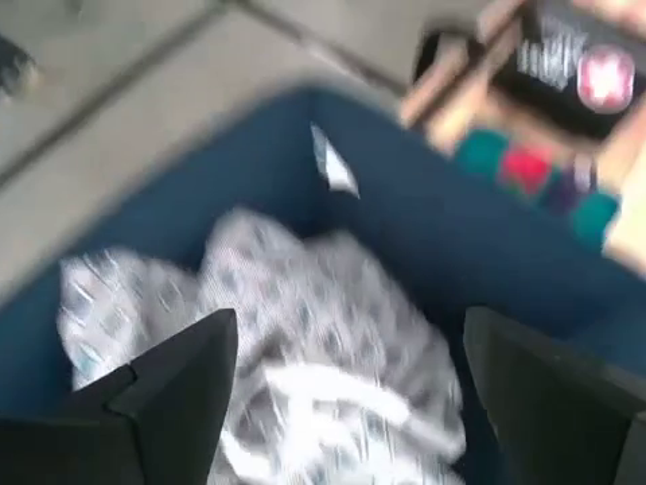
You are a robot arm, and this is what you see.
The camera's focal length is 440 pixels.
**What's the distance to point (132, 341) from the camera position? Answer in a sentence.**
By my estimate, point (132, 341) is 0.247 metres from the camera.

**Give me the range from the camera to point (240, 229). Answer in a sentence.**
Relative to the camera, point (240, 229) sits at a depth of 0.312 metres.

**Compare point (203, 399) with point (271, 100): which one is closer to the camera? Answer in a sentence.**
In this photo, of point (203, 399) and point (271, 100), the one closer to the camera is point (203, 399).

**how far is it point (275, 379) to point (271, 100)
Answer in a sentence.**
A string stretched from point (275, 379) to point (271, 100) would measure 0.183 metres.

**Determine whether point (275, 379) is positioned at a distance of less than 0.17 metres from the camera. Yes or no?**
no

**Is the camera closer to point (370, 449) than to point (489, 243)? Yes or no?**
yes

